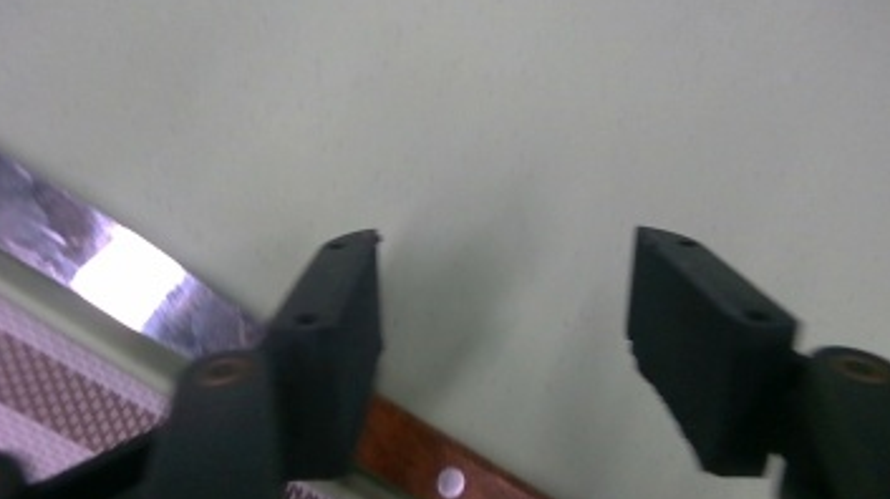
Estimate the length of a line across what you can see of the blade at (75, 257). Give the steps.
Physical size ~ 1.7 cm
Edge pixels: (60, 283), (102, 214)
Size in pixels = sqrt((102 - 60)**2 + (283 - 214)**2) = 81 px
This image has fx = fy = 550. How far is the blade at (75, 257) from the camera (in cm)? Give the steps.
Distance from the camera = focal length * physical size / size in pixels = 550 * 1.7 / 81 = 11.5 cm
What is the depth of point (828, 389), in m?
0.063
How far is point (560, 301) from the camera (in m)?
0.142
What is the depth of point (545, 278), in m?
0.142
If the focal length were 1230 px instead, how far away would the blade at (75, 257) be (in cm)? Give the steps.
Distance from the camera = focal length * physical size / size in pixels = 1230 * 1.7 / 81 = 25.8 cm
